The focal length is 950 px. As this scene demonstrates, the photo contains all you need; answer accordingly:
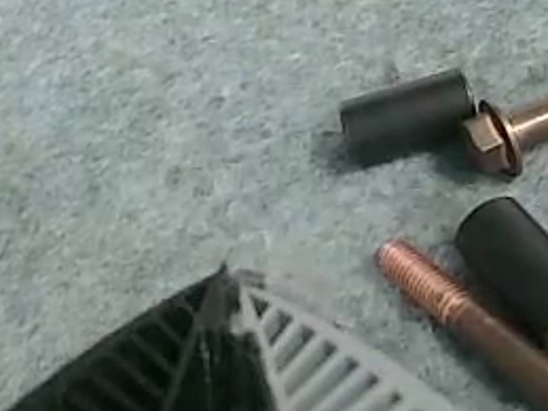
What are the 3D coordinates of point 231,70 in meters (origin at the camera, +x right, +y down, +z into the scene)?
(-0.013, -0.042, 0.299)

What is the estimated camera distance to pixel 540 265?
0.656 feet

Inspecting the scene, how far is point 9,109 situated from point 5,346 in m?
0.10

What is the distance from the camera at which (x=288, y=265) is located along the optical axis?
0.24 metres

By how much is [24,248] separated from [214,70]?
80mm

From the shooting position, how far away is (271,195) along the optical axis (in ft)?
0.85

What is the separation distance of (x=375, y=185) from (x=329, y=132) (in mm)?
26

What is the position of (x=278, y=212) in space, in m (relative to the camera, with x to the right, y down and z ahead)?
(0.001, 0.002, 0.254)

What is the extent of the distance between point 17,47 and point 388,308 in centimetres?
19.0

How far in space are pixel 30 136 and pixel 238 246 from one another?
0.320ft

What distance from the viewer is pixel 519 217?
21.1 cm

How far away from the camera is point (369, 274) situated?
0.23 meters

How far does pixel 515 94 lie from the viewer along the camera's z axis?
0.25m

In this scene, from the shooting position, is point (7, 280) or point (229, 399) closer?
point (229, 399)

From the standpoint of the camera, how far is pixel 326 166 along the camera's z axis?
0.26 meters

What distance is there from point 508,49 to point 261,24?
84mm

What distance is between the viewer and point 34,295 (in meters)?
0.26

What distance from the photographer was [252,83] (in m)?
0.29

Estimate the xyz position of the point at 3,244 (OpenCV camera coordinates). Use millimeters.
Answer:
(-79, 11, 282)
